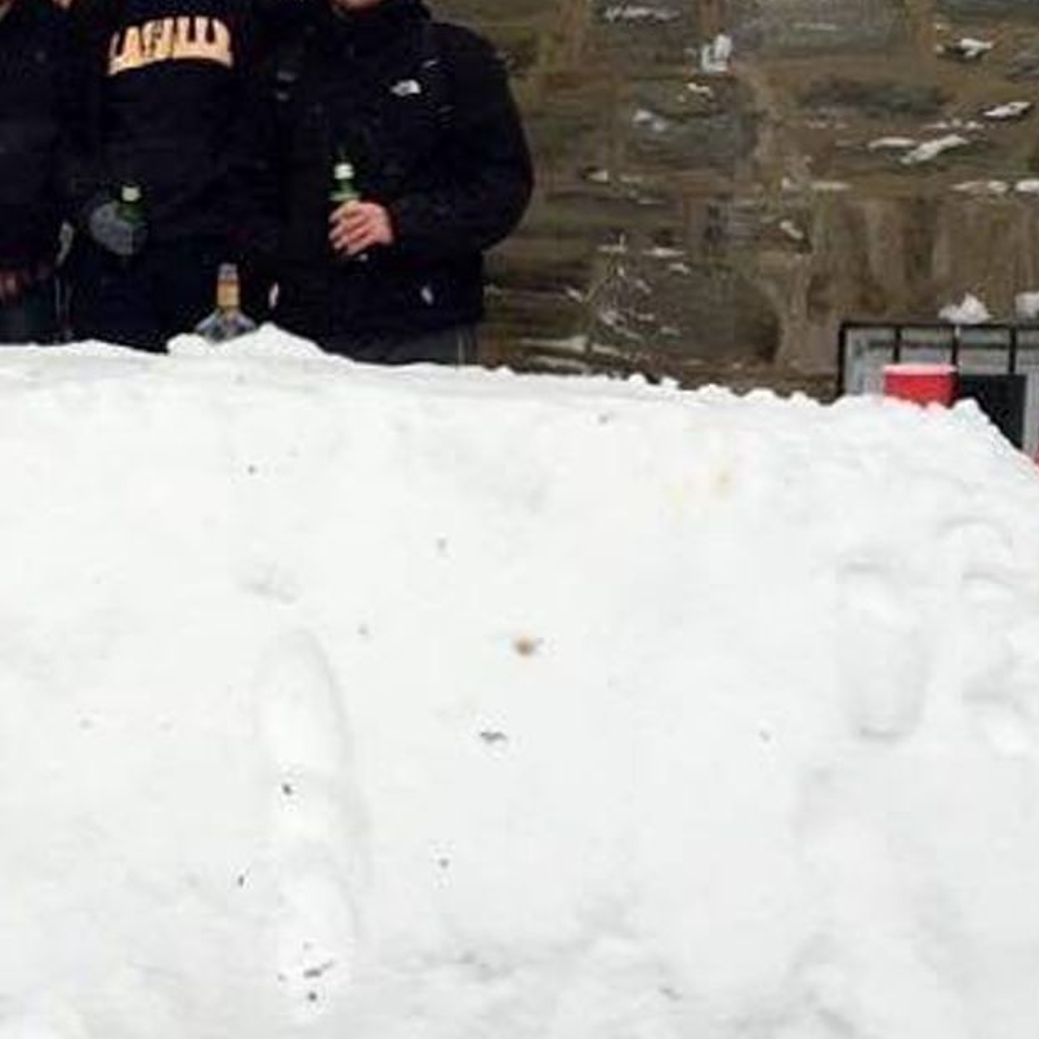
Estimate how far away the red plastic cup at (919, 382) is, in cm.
435.9
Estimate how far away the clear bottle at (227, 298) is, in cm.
534.4
